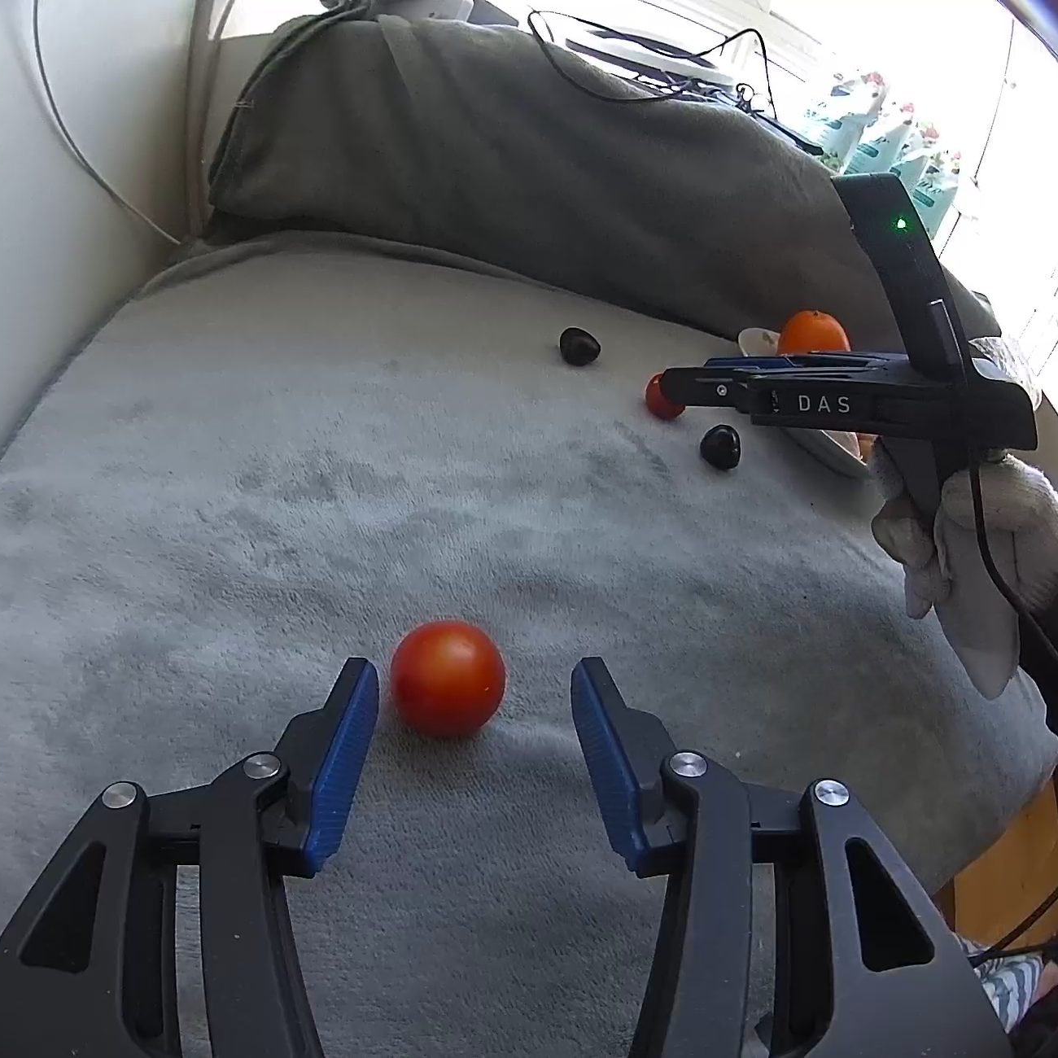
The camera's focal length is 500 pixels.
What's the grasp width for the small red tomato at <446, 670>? 2.9 cm wide.
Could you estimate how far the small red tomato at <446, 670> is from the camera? Around 12.0 cm.
